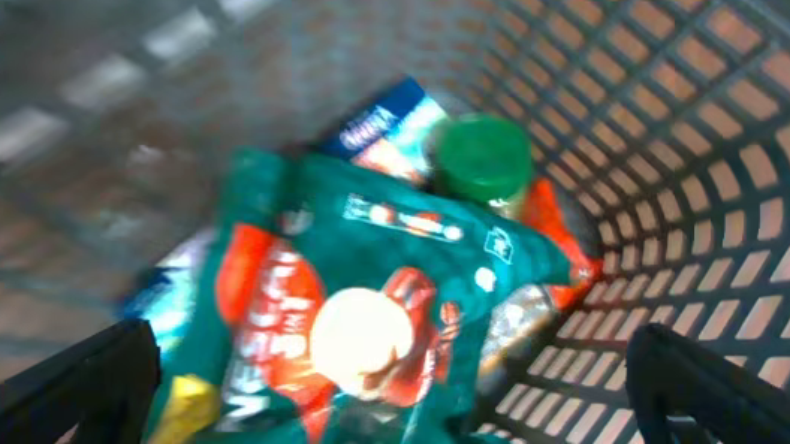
Lateral shift needed to align the end effector with the green-lidded jar located at <485, 166>?
Answer: right: 6.4 cm
